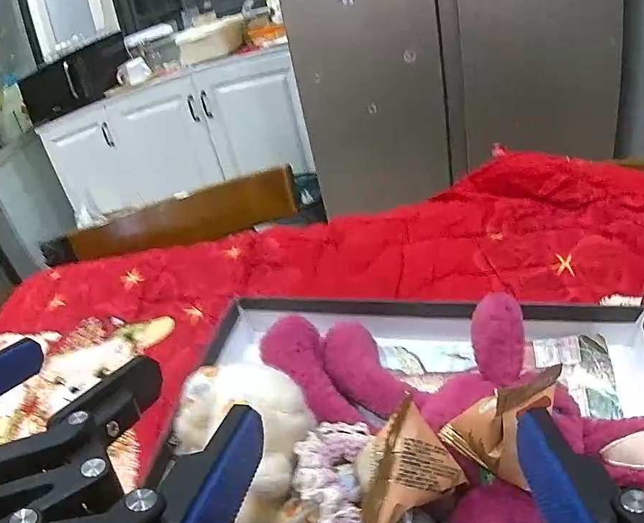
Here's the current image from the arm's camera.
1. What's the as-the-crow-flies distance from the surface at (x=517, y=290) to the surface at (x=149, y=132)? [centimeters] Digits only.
171
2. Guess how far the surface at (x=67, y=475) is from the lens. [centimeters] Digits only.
8
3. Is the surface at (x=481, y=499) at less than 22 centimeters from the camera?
Yes.
